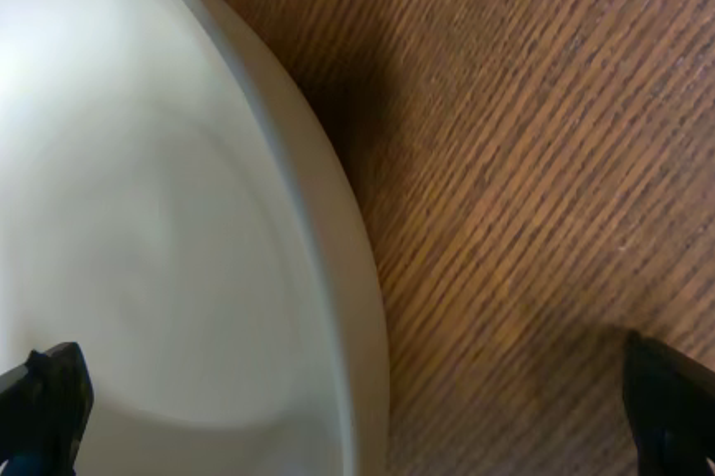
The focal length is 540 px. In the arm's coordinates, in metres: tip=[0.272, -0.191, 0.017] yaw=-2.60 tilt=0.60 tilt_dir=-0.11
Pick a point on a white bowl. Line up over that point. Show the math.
White bowl: at (88, 194)
Where the gripper would land: (409, 322)
Gap right in the image ≈ -0.109 m
Gap up in the image ≈ 0.023 m
Image right, in the arm's axes = (cos(yaw), sin(yaw)) = (cos(-2.60), sin(-2.60)) = (-0.857, -0.516)
Image up, in the arm's axes = (-sin(yaw), cos(yaw)) = (0.516, -0.857)
Move = gap right * image right + gap up * image up = -0.109 * (-0.857, -0.516) + 0.023 * (0.516, -0.857) = (0.105, 0.037) m
Goal = tip + move = (0.272, -0.191) + (0.105, 0.037) = (0.377, -0.154) m
Distance to move = sqrt(0.105^2 + 0.037^2) = 0.111 m
Already lined up (within 0.02 m)? 0.111 >= 0.02, so no
